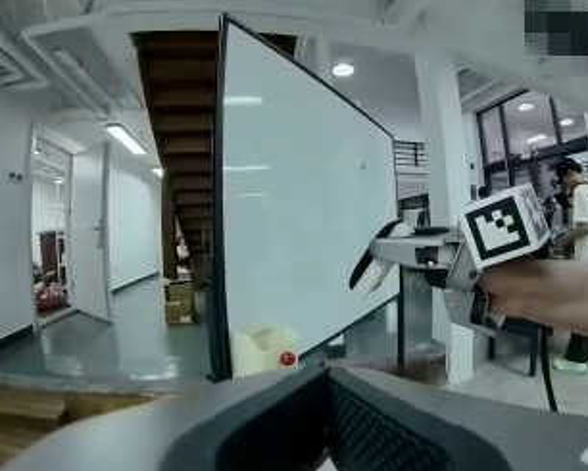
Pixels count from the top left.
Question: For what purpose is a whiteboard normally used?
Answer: It is normally used for writing or drawing with erasable markers.

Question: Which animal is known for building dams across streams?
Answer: The beaver is known for building dams across streams.

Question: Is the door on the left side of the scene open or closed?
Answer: It is open.

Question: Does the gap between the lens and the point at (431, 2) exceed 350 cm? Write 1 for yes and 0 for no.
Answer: 0

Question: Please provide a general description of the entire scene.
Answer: The photo shows an indoor space with white walls, a staircase and a large framed whiteboard near the centre. On the right, an arm extends into view beside a gripper-like device bearing a patterned cube, and a person stands in the background. An open door is visible on the left.

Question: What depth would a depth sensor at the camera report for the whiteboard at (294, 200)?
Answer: 81 cm.

